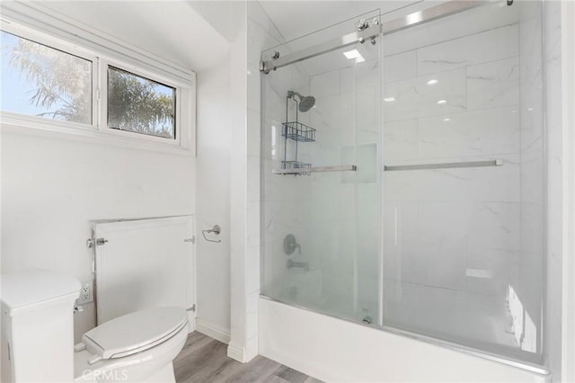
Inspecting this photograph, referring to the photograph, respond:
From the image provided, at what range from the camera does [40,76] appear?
4.83ft

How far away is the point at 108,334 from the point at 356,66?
2066 millimetres

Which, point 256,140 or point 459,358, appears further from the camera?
point 256,140

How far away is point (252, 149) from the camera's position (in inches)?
74.2

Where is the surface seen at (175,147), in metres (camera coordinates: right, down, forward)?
(-0.90, -0.35, 2.12)

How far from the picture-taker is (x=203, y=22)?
163 cm

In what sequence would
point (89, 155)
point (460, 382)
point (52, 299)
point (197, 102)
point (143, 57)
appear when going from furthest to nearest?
point (197, 102)
point (143, 57)
point (89, 155)
point (460, 382)
point (52, 299)

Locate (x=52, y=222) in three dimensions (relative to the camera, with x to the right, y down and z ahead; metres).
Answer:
(-1.28, 0.17, 1.43)

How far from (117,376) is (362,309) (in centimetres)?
131

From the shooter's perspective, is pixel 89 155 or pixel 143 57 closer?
pixel 89 155

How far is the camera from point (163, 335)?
4.25 ft

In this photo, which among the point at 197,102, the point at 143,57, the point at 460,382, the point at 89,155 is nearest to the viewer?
the point at 460,382

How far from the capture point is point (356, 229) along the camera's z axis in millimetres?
1744

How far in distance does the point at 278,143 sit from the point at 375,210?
2.81 feet

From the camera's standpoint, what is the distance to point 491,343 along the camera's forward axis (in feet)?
4.34

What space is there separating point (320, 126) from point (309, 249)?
888 millimetres

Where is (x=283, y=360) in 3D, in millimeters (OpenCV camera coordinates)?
(-27, 1144, 1773)

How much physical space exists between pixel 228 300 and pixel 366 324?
107 centimetres

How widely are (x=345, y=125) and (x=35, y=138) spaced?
1765 millimetres

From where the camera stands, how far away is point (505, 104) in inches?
64.2

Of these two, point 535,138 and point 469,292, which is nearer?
point 535,138

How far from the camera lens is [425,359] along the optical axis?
134 centimetres

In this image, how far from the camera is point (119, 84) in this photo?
1.82 m
